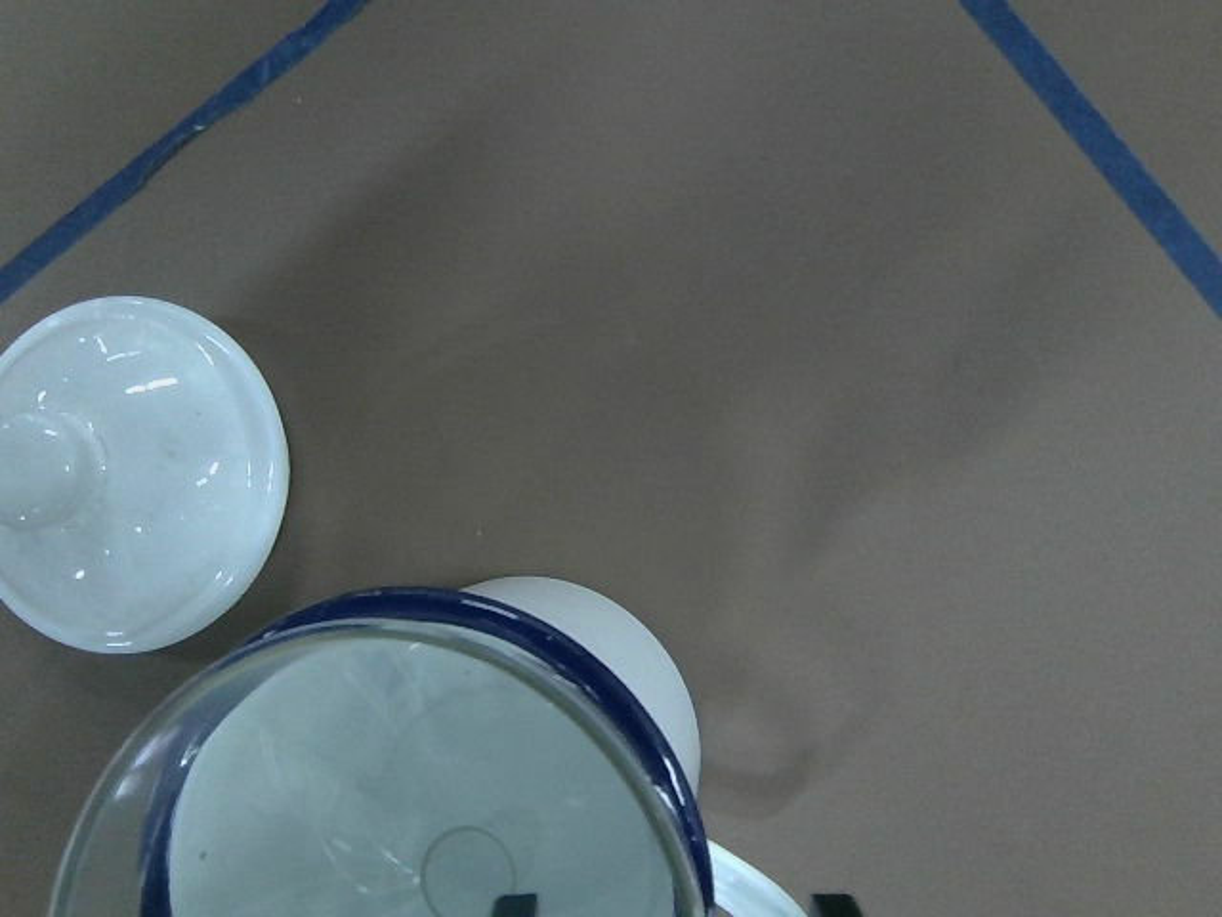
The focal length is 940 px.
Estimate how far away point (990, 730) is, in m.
0.246
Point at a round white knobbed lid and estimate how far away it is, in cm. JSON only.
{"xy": [136, 478], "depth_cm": 25.5}
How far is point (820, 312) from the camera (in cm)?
25.5
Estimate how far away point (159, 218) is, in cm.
28.1
